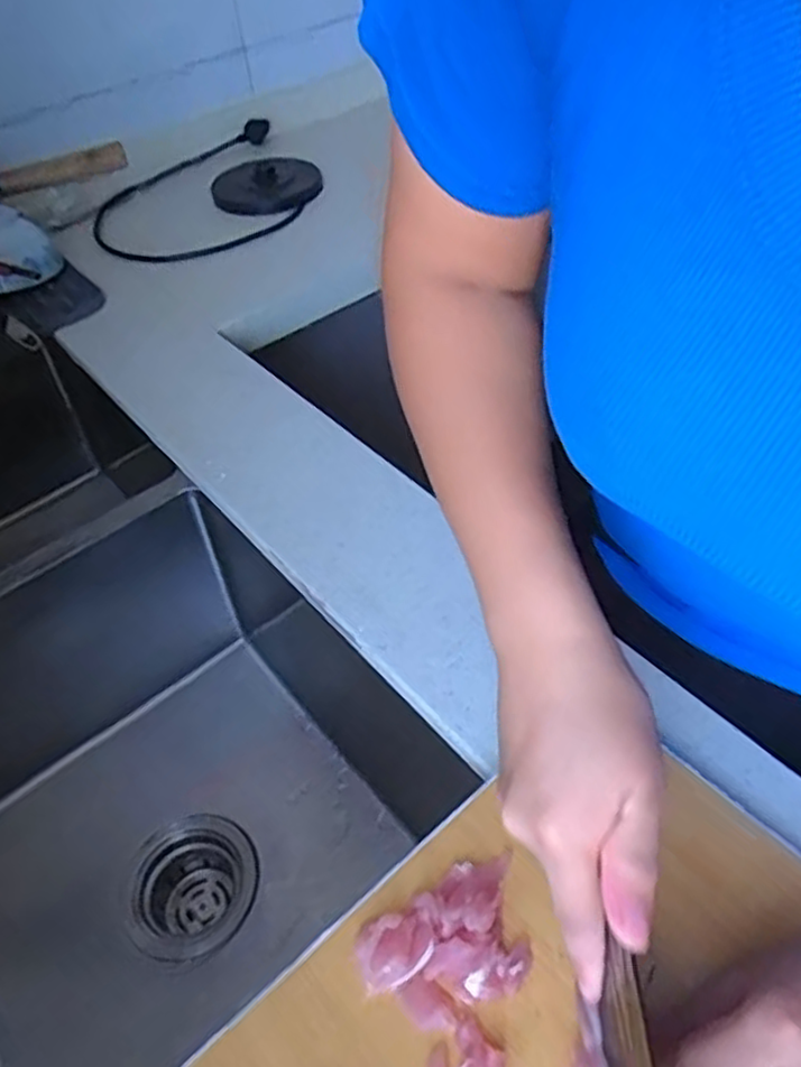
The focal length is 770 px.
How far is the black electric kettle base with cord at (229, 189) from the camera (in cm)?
98.5
